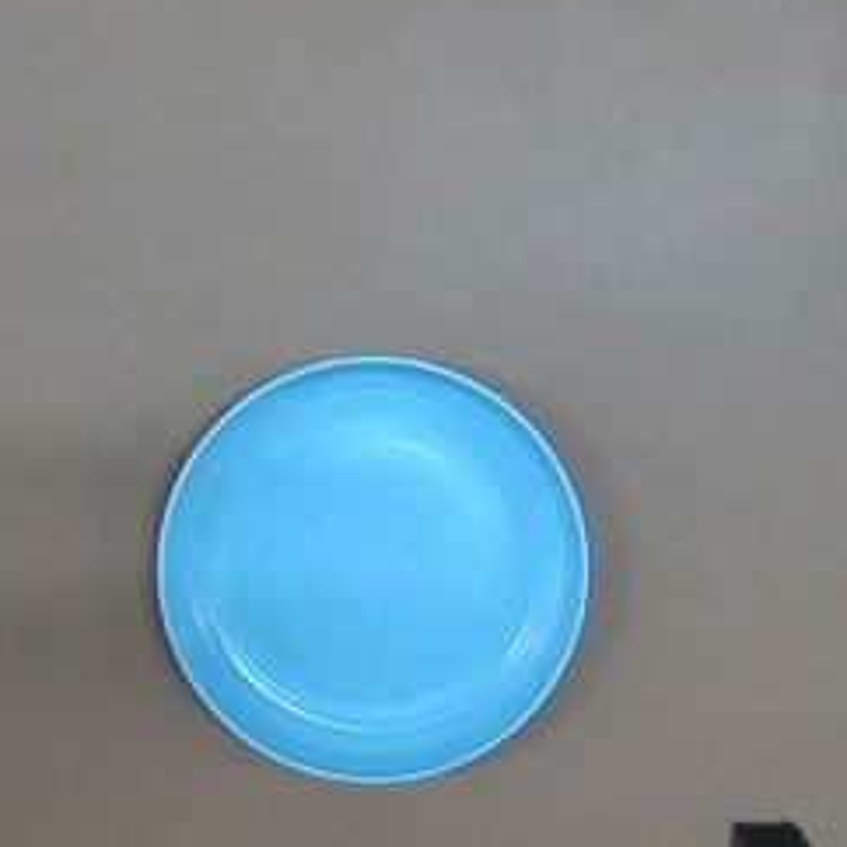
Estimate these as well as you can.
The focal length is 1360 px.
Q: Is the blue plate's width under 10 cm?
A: no
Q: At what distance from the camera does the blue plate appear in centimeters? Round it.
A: 64
